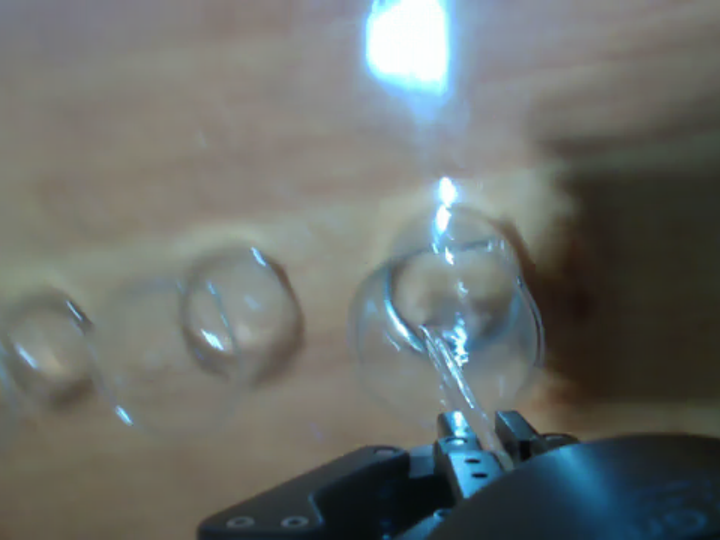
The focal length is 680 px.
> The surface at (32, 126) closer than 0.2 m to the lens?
No.
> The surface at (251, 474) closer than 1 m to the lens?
Yes.
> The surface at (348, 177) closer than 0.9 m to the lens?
Yes.
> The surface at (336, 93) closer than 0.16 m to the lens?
No.
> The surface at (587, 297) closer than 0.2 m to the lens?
No.
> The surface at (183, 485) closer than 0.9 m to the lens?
Yes.
